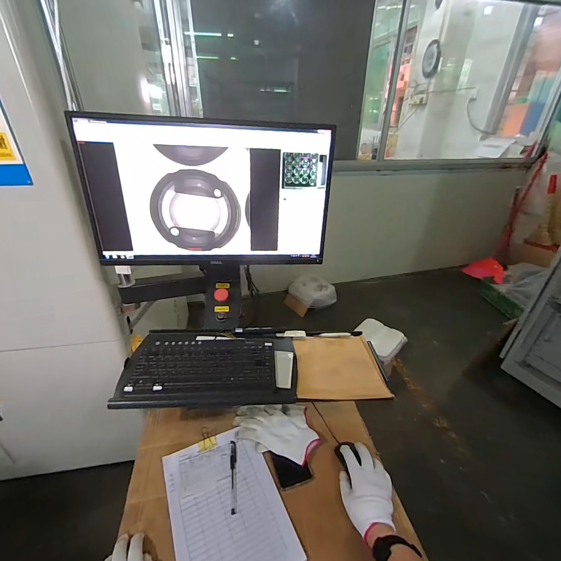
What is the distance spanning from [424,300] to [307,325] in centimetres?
95.8

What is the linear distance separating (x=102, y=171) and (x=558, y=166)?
277.7cm

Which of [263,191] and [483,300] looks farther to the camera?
[483,300]

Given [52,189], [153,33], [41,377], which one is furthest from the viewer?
[153,33]

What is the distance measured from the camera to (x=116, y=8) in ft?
3.464

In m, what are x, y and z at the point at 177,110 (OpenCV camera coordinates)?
(-0.588, -0.977, 1.654)

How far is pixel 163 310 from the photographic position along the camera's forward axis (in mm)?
1553

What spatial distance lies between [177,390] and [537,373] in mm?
1792

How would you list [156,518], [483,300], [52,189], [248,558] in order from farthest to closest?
[483,300] > [52,189] > [156,518] > [248,558]

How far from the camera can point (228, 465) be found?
65.5cm

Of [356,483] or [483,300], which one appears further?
[483,300]

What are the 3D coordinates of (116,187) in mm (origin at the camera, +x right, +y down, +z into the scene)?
(-356, -203, 626)

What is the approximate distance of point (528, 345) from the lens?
1474 mm

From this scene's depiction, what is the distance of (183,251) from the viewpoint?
71.7 cm

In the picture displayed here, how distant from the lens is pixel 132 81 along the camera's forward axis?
4.140 feet

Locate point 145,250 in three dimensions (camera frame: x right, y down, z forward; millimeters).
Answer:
(-327, -72, 697)

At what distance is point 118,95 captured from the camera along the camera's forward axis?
114.2 centimetres

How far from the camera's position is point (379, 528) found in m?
0.518

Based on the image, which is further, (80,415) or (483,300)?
(483,300)

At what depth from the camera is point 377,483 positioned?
58.8cm

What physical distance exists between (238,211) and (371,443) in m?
0.665

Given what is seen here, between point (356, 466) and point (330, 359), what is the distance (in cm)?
22.7

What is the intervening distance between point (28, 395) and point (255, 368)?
0.952 metres
